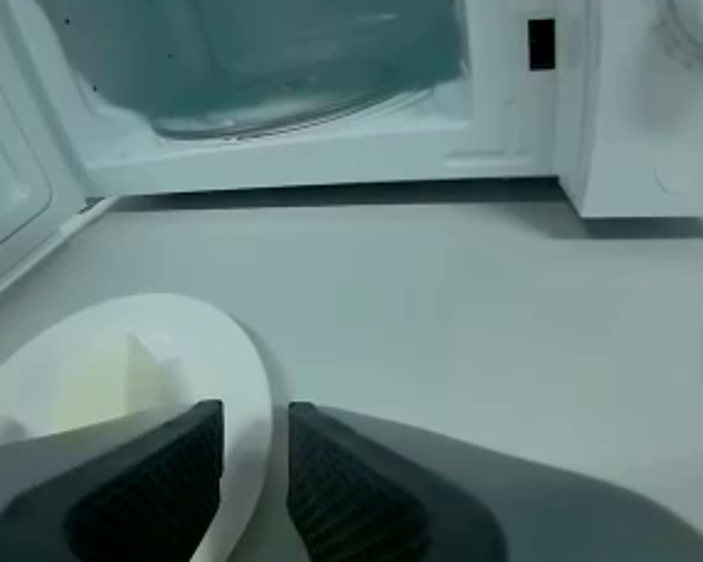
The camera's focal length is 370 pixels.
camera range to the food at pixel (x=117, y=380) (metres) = 0.130
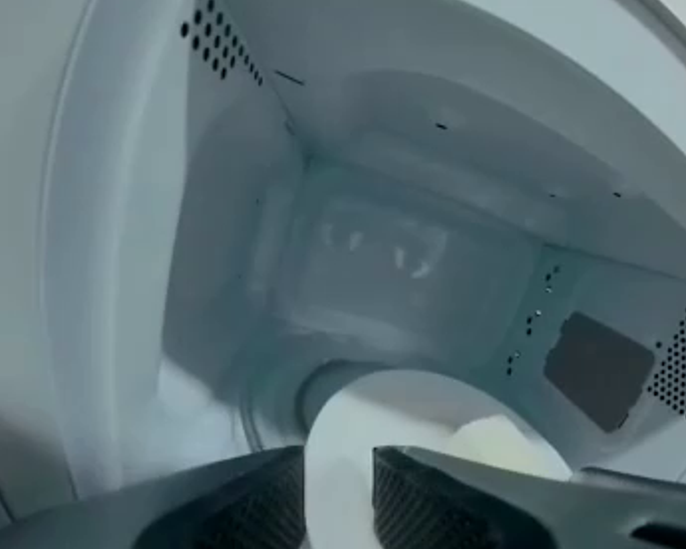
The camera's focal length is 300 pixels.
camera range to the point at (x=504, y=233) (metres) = 0.311
